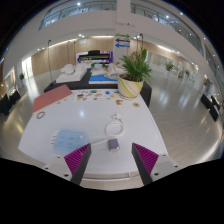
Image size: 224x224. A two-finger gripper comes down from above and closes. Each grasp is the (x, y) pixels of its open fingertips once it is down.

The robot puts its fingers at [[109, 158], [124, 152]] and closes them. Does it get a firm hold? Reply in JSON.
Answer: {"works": false, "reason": "misses"}

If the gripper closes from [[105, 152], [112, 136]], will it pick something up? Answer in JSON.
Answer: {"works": false, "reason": "slips"}

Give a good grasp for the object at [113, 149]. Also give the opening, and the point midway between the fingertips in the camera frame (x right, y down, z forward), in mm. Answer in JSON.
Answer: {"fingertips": [[110, 155], [113, 137]], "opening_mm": 86, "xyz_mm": [1, 140, 341]}

